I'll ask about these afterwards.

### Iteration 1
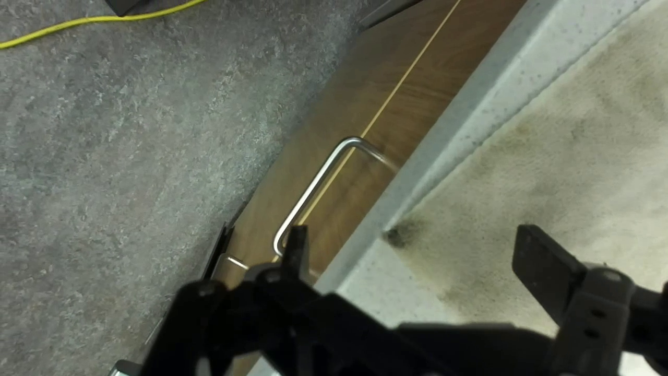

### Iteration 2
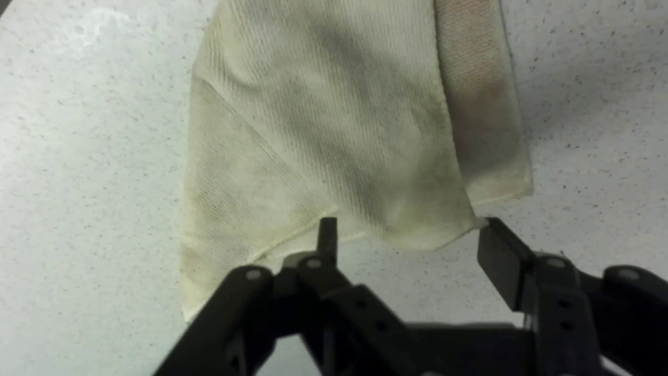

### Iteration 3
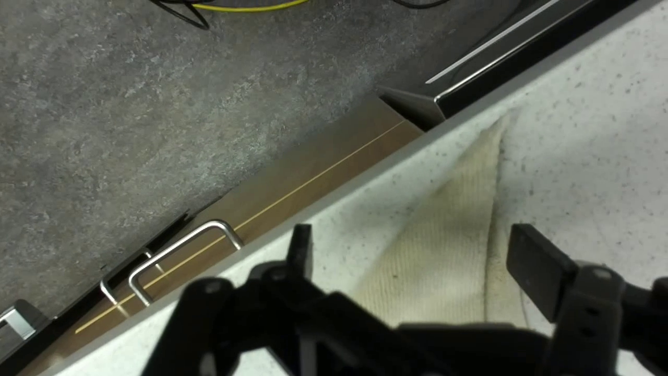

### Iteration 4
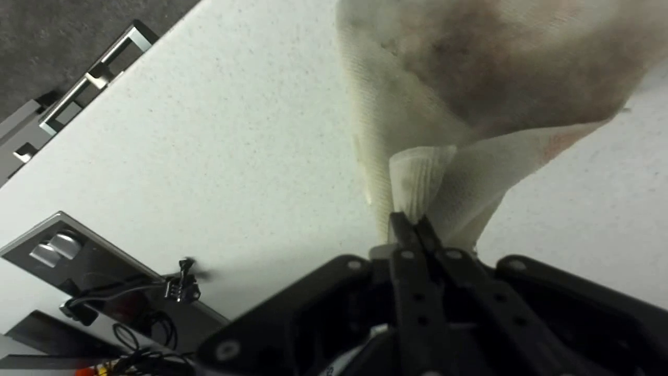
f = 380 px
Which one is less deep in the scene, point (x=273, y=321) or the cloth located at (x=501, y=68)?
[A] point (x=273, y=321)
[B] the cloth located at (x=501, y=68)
[A]

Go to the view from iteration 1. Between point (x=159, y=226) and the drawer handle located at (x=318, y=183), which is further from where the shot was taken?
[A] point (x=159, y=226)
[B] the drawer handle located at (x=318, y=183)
[A]

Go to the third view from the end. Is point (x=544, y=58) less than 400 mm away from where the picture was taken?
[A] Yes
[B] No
[A]

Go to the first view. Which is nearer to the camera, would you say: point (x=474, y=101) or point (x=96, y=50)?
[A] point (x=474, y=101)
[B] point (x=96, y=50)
[A]

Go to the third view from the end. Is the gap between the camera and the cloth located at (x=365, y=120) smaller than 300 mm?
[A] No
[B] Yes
[B]

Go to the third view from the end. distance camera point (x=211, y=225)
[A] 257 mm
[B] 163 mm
[A]

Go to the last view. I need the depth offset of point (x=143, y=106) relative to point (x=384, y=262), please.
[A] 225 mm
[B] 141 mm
[A]

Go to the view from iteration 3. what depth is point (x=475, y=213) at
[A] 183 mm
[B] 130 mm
[A]

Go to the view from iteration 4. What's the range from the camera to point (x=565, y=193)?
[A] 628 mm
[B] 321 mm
[B]

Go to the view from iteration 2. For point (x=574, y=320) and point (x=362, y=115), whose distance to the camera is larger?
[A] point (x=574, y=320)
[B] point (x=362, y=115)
[B]

